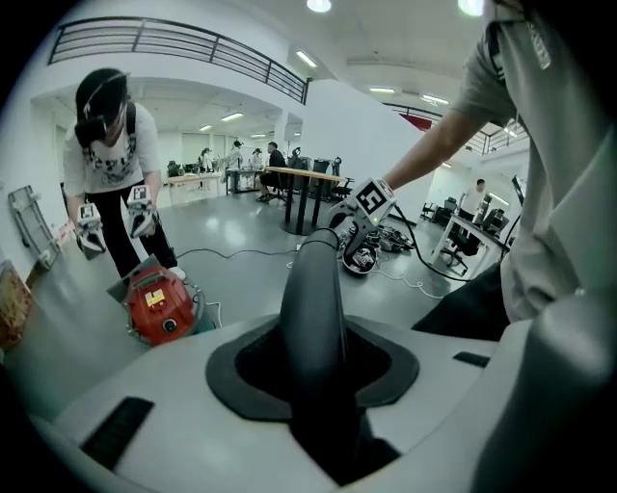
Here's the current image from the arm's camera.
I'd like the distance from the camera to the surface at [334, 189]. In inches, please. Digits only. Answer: 137.3
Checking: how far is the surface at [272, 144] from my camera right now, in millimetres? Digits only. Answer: 2786
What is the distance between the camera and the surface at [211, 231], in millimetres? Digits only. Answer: 1597
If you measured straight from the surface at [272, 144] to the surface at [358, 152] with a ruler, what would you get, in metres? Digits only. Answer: 2.229
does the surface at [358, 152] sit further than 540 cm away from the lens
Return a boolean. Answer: False
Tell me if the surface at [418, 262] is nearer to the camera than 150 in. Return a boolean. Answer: True
